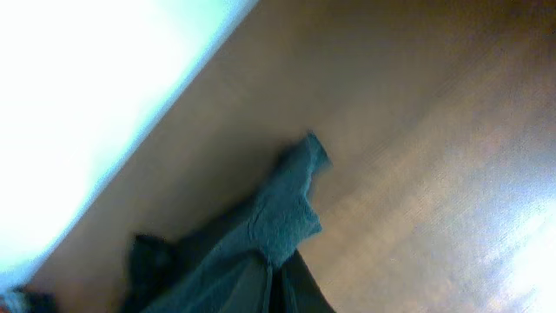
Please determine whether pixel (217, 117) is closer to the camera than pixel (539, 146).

No

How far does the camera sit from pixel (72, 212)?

Approx. 66.9 cm

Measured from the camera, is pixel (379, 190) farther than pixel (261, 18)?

No

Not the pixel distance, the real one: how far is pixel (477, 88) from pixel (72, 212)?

Approx. 85.7 cm

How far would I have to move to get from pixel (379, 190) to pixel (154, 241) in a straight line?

Approx. 44.8 cm

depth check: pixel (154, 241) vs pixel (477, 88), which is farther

Pixel (154, 241)

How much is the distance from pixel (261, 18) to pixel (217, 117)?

Approx. 22.4 cm

